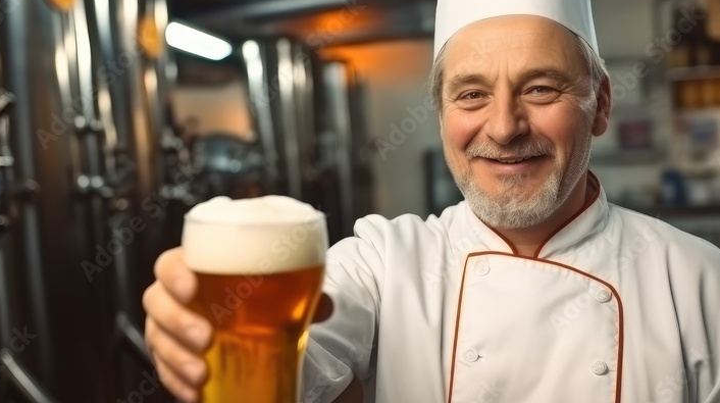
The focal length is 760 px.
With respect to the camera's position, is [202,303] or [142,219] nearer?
[202,303]

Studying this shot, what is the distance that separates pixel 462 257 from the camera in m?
1.03

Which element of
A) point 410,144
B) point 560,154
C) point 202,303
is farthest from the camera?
point 410,144

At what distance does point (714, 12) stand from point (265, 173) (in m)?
1.75

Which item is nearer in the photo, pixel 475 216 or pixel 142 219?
pixel 475 216

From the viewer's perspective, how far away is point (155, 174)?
7.77 feet

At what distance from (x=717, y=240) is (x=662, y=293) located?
2.57 ft

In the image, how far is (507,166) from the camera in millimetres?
929

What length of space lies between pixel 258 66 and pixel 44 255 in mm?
838

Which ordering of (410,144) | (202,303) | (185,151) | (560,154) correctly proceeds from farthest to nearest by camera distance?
(185,151), (410,144), (560,154), (202,303)

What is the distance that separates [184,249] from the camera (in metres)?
0.62

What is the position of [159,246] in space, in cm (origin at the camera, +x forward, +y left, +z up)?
(252, 66, -15)

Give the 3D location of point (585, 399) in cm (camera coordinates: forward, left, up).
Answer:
(92, -27, -24)

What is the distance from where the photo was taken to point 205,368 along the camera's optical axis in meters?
0.61

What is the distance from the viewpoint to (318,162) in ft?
8.91

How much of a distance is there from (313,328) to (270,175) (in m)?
2.02

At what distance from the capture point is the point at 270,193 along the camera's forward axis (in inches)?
110

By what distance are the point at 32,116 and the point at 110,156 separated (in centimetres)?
39

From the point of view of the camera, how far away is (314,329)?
0.89m

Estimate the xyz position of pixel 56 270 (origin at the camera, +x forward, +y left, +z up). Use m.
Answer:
(2.09, 0.83, -0.19)

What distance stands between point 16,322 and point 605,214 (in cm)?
151

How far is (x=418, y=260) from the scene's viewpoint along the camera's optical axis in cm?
103

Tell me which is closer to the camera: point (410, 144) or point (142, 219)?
point (410, 144)
